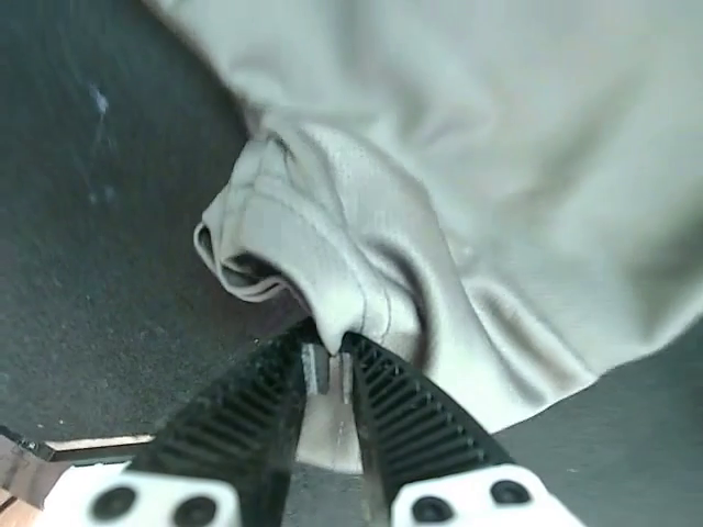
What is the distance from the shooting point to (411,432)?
0.091 m

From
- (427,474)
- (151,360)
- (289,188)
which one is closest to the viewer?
(427,474)

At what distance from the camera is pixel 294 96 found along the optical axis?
0.137 metres

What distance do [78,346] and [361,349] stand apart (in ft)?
0.441

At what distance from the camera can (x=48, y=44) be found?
0.475 ft

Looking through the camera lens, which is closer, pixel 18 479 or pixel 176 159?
pixel 176 159

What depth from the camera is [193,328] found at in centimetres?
18.9

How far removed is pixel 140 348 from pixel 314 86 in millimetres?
124

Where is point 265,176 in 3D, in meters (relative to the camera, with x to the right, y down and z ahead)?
(-0.022, -0.022, 0.136)

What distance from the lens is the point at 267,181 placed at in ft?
0.444

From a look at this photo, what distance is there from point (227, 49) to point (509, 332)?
0.391 feet

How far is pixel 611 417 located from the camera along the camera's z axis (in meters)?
0.197

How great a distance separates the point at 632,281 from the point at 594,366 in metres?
0.031

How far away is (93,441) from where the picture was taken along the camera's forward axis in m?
0.220

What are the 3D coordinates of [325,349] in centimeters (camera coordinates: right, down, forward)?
(-0.5, 2.3, 12.3)

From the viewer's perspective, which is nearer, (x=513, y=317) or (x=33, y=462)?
(x=513, y=317)

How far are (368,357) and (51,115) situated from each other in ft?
0.405

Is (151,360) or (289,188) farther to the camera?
(151,360)

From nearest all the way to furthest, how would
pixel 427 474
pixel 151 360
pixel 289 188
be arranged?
pixel 427 474 < pixel 289 188 < pixel 151 360

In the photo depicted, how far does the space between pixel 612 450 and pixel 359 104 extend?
0.572ft

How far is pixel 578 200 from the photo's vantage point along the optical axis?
148 mm

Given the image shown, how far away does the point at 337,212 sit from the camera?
0.448 feet

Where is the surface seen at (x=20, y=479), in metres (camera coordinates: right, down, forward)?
(-0.150, 0.103, 0.229)
